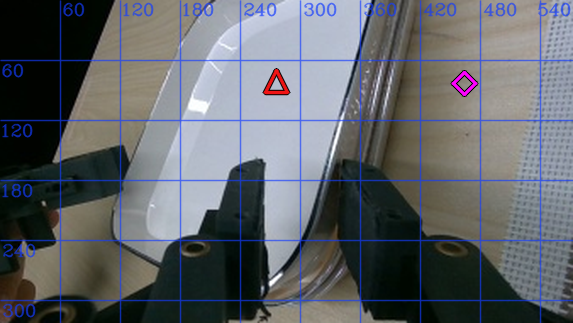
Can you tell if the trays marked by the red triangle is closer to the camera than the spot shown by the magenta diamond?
No.

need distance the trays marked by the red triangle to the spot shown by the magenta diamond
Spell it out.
Ninety-two millimetres.

